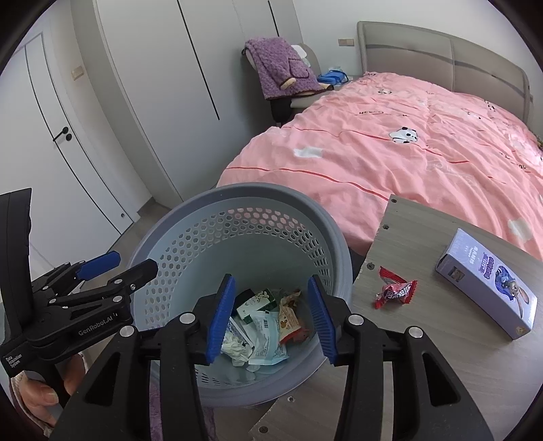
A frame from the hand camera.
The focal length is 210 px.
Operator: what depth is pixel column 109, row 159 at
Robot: around 114.9 cm
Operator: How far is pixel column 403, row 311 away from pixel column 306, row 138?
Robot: around 52.0 cm
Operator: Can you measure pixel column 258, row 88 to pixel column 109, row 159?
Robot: around 128.1 cm
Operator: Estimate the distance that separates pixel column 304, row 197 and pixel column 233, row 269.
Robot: around 21.1 cm
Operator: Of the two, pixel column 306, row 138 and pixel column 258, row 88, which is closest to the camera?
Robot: pixel column 306, row 138
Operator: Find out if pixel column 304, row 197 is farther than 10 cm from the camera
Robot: yep
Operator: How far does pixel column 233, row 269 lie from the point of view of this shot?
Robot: around 37.6 cm
